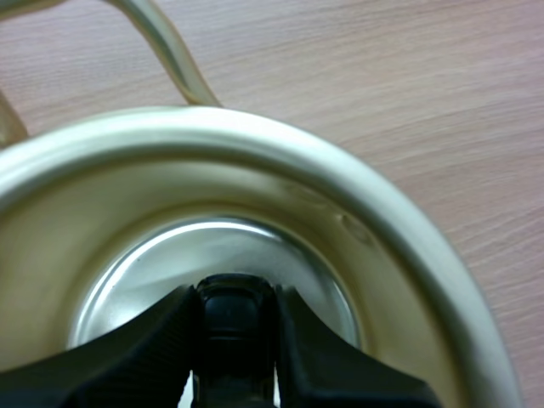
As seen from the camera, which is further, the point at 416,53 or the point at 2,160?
the point at 416,53

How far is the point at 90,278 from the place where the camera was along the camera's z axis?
13.7 cm

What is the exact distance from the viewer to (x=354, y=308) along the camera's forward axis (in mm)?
137

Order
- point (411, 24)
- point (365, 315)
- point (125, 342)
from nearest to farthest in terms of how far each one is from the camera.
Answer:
point (125, 342) → point (365, 315) → point (411, 24)

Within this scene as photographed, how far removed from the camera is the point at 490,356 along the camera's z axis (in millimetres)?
78

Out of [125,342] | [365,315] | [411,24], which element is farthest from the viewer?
[411,24]

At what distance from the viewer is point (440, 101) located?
5.94 inches

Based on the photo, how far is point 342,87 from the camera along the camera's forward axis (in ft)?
0.500

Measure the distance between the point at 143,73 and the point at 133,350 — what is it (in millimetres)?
133

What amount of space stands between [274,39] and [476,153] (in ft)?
0.351

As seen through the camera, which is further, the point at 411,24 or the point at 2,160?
the point at 411,24

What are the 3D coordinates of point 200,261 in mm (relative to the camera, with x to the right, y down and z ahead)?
(-32, 23, 143)

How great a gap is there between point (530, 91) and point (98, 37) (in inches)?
8.07

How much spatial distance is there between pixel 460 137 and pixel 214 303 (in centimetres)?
12.9

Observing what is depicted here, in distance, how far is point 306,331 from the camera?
79 millimetres

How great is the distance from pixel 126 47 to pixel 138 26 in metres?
0.012

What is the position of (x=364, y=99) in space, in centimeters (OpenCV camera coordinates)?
(4.2, -5.0, 15.2)

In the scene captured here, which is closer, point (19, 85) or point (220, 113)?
point (220, 113)

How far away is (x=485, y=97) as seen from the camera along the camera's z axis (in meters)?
0.151

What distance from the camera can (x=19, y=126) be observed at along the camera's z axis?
0.505 feet

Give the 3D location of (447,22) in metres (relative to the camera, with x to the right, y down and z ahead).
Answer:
(0.082, -0.087, 0.154)

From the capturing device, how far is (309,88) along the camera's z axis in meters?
0.153

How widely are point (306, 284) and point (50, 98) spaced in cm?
14.8
